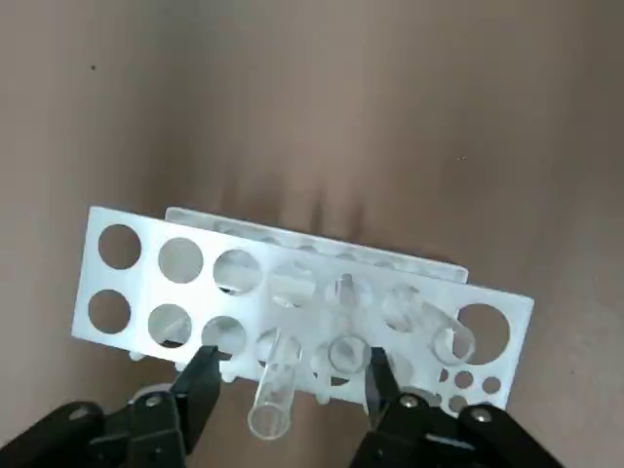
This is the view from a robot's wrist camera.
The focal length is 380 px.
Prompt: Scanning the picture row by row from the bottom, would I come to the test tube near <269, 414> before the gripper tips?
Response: yes

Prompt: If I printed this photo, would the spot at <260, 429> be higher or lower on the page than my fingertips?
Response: lower

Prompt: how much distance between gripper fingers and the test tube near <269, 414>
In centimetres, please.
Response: 2.2

